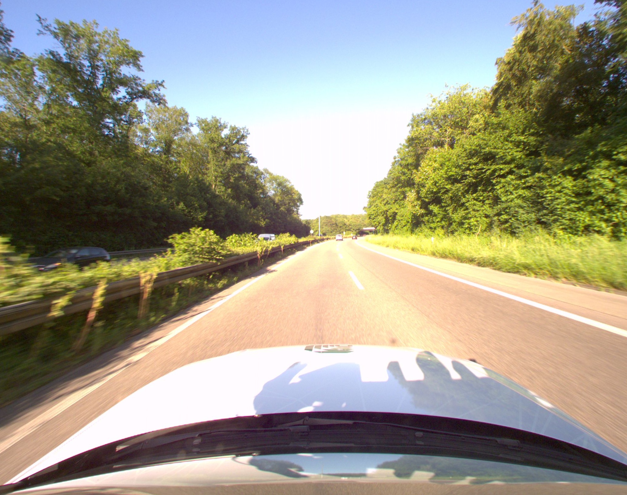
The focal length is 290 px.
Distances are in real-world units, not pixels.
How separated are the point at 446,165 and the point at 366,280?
18.9m

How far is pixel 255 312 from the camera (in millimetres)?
6135

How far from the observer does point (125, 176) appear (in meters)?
29.7

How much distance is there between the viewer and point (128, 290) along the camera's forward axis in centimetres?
547

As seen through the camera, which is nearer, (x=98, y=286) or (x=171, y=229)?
(x=98, y=286)

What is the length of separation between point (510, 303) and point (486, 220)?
17.3 metres

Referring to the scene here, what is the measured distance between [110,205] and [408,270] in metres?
28.5

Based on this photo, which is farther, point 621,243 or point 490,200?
point 490,200

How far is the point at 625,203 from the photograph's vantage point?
10.6 metres

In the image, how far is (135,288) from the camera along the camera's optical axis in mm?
5697

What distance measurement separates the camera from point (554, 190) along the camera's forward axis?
1376cm

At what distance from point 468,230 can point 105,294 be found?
2426 centimetres

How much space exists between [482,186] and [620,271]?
15.7m

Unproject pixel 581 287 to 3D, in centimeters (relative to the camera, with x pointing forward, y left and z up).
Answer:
(843, -795, -117)

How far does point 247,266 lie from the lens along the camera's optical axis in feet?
43.6

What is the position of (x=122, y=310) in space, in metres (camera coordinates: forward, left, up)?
(5.45, 3.41, -1.12)

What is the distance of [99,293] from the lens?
4204mm

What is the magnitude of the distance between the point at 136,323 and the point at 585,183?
17.0 metres

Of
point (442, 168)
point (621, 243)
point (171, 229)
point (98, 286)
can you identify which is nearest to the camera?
point (98, 286)

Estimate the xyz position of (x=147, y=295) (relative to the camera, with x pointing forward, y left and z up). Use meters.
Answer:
(6.66, 3.63, -1.03)

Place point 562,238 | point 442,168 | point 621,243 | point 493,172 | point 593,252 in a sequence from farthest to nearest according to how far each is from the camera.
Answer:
point 442,168
point 493,172
point 562,238
point 621,243
point 593,252

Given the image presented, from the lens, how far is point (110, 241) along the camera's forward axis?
1131 inches

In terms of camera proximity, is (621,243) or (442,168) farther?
(442,168)
